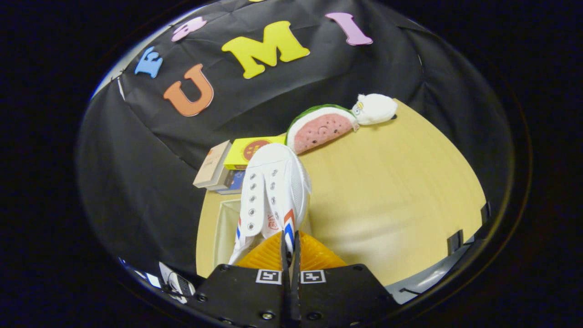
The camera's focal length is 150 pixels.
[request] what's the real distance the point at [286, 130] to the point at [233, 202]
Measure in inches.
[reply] 23.4 in
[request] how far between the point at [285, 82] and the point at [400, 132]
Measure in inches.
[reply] 23.0 in
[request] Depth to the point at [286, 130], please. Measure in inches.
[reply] 32.4 in
